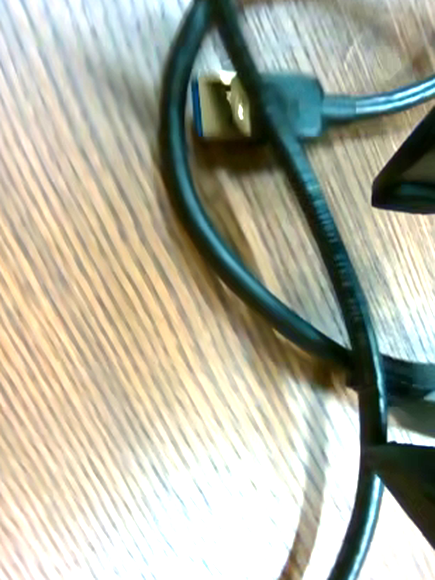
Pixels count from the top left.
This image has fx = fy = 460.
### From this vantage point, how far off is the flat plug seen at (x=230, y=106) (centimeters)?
Approximately 10.5 centimeters

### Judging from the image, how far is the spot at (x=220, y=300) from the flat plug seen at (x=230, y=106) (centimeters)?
Approximately 4.3 centimeters

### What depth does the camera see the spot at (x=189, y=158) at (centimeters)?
Approximately 10.6 centimeters

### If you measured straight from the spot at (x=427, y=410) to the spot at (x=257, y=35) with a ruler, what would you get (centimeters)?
Approximately 9.7 centimeters

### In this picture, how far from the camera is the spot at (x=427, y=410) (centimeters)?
Approximately 10.1 centimeters

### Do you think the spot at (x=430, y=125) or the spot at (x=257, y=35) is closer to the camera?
The spot at (x=430, y=125)

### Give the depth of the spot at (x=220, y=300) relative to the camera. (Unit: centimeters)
Approximately 10.6 centimeters

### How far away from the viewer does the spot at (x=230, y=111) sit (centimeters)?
Approximately 10.5 centimeters

